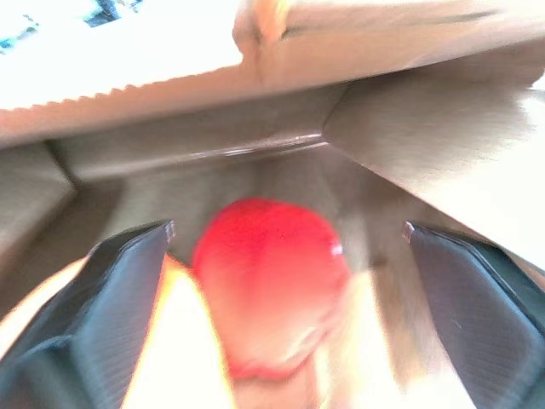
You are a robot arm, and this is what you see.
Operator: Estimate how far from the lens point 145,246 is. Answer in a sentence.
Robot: The depth of point 145,246 is 8.4 cm.
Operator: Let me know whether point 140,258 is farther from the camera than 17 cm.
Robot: No.
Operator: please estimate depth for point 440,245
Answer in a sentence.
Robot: From the viewpoint of this photo, point 440,245 is 8.4 cm away.
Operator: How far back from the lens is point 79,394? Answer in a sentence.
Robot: The camera is separated from point 79,394 by 5.8 cm.
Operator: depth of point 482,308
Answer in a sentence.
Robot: Judging by eye, point 482,308 is 7.0 cm from the camera.
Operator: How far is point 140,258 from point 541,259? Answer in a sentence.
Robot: In the real scene, point 140,258 and point 541,259 are separated by 9.0 cm, point to point.
